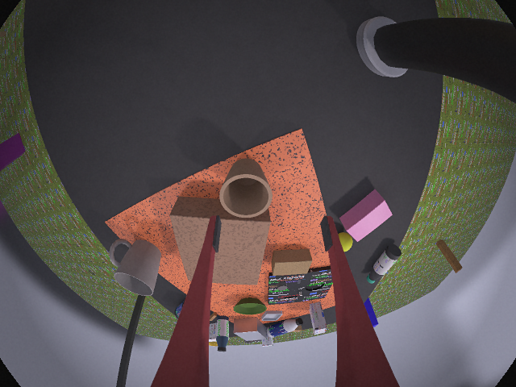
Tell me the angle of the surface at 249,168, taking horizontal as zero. ~83°
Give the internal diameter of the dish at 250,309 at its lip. ~9.4 centimetres
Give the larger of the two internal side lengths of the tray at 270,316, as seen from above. ~7.0 centimetres
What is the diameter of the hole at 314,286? ~5.5 centimetres
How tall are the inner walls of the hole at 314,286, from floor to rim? ~0.7 centimetres
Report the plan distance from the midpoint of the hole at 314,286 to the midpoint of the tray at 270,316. ~24.8 centimetres
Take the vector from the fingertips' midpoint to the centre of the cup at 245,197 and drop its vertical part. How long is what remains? ~5.2 centimetres
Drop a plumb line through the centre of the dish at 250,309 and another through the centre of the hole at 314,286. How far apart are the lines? ~20.3 centimetres
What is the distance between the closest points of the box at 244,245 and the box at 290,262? ~2.9 centimetres
